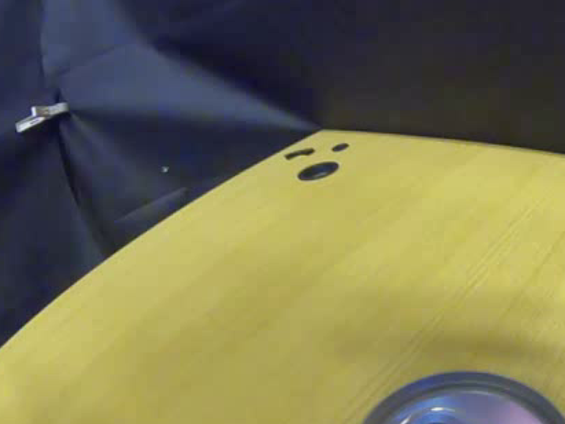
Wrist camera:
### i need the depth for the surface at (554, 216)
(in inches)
Depth: 12.6 in.

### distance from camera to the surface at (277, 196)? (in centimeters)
54.6 cm, roughly.

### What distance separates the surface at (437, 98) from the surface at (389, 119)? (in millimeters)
The distance is about 97 mm.

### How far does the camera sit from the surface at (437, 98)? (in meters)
The depth is 0.482 m.

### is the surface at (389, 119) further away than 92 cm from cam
nope

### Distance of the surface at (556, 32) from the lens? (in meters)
I'd estimate 0.312 m.

